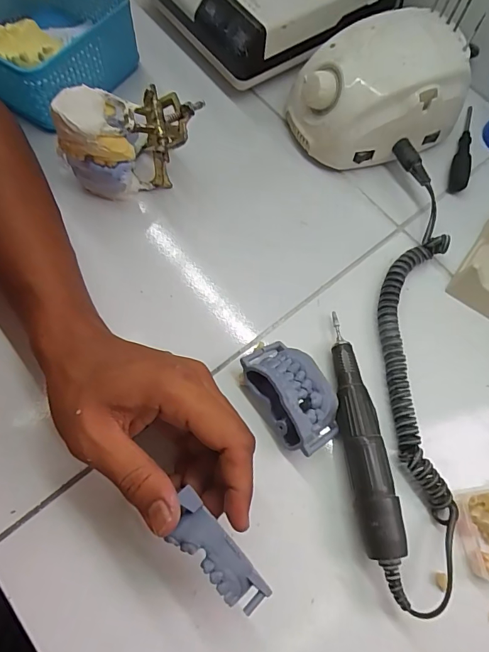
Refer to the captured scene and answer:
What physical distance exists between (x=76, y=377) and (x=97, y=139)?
17.7 centimetres

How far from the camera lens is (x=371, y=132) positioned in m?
0.350

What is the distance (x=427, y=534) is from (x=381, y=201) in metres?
0.274

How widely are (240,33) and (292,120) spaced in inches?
3.24

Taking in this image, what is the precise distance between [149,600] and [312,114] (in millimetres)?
388

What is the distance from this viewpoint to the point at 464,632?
0.880ft

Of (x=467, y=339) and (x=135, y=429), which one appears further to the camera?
(x=467, y=339)

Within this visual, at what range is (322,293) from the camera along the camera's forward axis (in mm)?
348

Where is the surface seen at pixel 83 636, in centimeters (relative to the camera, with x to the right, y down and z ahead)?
(-9.9, 19.1, 25.6)

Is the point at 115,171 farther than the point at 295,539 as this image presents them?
Yes

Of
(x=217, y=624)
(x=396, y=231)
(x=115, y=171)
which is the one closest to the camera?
(x=217, y=624)

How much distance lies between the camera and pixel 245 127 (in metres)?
0.411

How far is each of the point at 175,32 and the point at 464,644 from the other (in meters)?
0.555

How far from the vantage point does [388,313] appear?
0.330 metres

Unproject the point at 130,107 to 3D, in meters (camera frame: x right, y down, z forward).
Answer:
(-0.087, -0.168, 0.319)

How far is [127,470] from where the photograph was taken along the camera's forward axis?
8.82 inches

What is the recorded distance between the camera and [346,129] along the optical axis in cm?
34.9

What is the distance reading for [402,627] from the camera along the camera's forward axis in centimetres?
26.7

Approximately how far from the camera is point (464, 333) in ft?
1.146

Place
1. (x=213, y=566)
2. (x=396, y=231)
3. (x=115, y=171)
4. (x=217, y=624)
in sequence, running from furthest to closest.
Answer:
(x=396, y=231), (x=115, y=171), (x=217, y=624), (x=213, y=566)

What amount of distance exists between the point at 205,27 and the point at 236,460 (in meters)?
0.373

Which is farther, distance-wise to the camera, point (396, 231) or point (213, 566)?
point (396, 231)

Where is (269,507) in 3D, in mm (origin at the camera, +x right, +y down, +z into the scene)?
(17, 126, 288)
